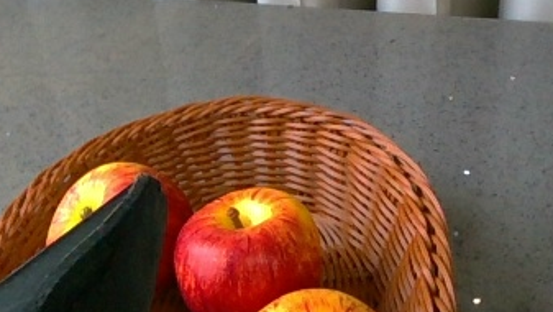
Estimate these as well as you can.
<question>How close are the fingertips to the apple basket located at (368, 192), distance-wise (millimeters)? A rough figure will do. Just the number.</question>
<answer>301</answer>
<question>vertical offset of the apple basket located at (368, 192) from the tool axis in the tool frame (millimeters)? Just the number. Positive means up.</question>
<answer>-197</answer>
